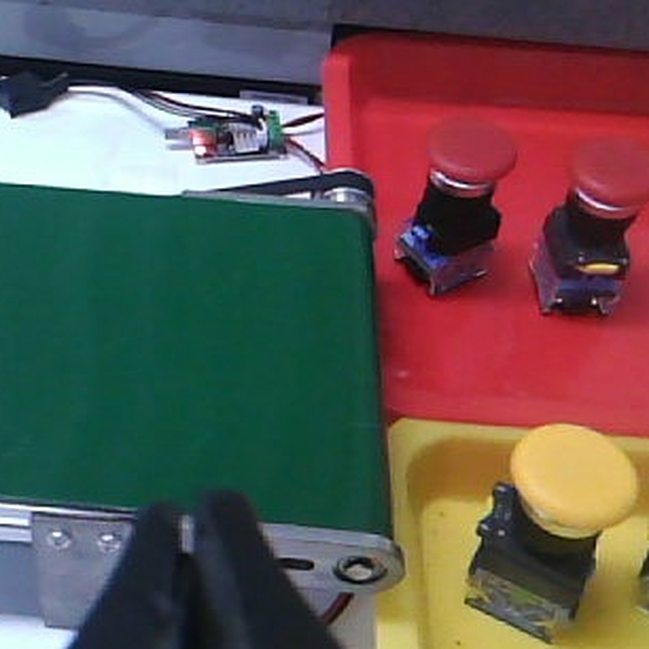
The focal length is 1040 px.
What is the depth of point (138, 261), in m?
0.393
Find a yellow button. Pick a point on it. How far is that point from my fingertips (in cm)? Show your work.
Where the fingertips would meet: at (209, 582), depth ≈ 11.7 cm
Yellow button: at (573, 478), depth ≈ 32.3 cm
Ahead = object depth − fingertip depth = 32.3 − 11.7 = 20.6 cm
Right of the fingertips ≈ 11.7 cm
Down from the fingertips ≈ 2.4 cm
Total distance = √(ahead² + right² + down²) = √(20.6² + 11.7² + 2.4²) = 23.8 cm
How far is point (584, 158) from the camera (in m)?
0.431
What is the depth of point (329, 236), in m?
0.407
